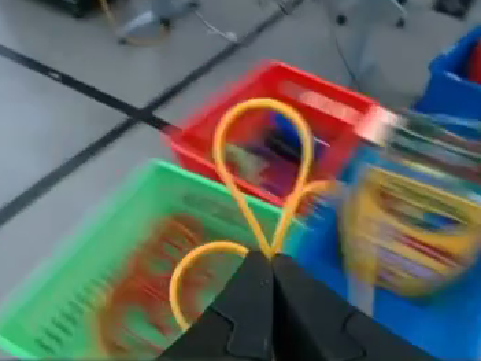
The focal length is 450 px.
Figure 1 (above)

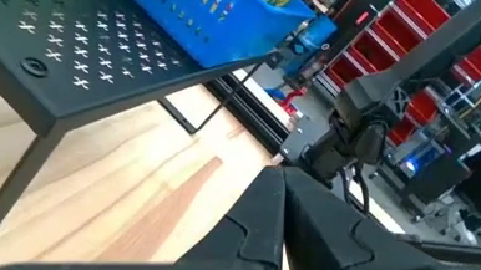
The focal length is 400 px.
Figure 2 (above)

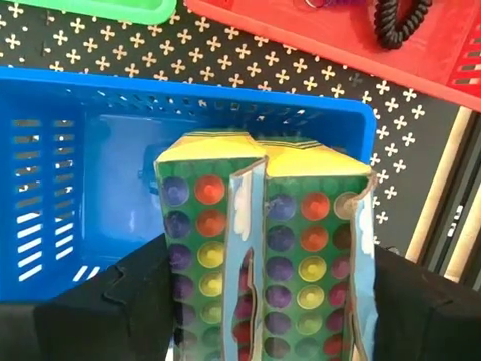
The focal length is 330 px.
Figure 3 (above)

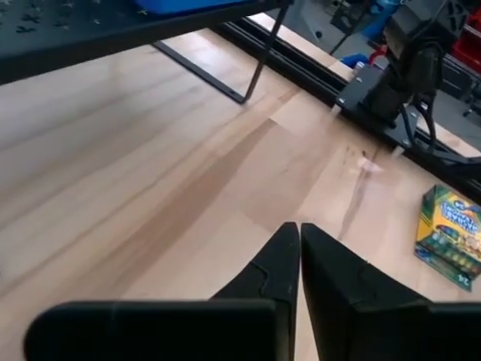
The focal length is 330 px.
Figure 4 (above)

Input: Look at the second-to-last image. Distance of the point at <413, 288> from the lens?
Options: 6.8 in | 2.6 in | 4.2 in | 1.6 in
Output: 2.6 in
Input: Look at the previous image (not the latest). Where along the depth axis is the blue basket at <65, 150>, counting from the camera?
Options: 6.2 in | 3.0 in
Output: 6.2 in
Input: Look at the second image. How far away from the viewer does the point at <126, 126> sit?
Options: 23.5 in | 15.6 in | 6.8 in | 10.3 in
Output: 15.6 in
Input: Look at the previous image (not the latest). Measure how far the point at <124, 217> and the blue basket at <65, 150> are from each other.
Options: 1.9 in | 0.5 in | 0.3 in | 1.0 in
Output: 1.9 in
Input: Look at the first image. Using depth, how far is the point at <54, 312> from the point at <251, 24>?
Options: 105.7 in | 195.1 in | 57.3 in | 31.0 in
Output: 105.7 in
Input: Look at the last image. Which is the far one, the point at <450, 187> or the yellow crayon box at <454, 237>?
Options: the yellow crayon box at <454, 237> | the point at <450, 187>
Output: the point at <450, 187>
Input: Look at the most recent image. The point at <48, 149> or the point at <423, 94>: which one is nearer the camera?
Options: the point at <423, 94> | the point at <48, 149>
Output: the point at <48, 149>
